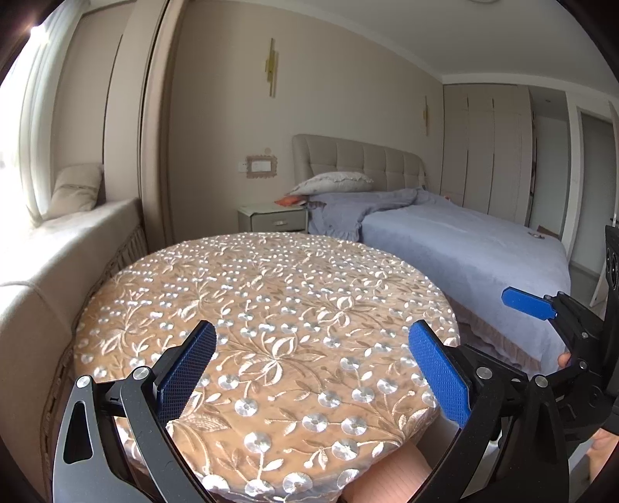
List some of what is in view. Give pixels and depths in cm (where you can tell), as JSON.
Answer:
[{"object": "padded window seat", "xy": [58, 252]}, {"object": "frilled pillow", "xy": [333, 182], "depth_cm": 166.2}, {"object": "tufted beige headboard", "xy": [360, 163], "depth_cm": 214.5}, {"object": "small nightstand", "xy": [273, 219], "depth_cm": 165.1}, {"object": "bed", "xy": [464, 248], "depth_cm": 86.3}]

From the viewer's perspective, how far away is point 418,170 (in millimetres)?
2606

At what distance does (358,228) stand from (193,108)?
4.823ft

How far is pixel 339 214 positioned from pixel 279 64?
4.751 ft

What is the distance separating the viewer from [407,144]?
8.237ft

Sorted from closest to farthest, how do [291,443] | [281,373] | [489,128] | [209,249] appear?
[291,443], [281,373], [209,249], [489,128]

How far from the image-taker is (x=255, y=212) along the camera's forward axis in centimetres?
158.5

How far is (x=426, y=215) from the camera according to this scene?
1441mm

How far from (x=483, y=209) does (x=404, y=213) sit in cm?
217.6

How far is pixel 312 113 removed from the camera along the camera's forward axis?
183.5 cm

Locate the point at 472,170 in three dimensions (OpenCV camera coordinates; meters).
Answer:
(2.264, -1.237, 2.622)

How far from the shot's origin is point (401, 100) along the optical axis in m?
2.253

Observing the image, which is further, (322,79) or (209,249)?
(322,79)

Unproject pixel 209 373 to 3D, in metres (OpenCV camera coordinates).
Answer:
(-0.117, 0.133, 0.235)

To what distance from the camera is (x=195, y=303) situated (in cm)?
37.0

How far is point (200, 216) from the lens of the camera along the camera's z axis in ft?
5.518

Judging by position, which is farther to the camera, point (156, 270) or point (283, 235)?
point (283, 235)

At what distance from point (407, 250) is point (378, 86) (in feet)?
6.957
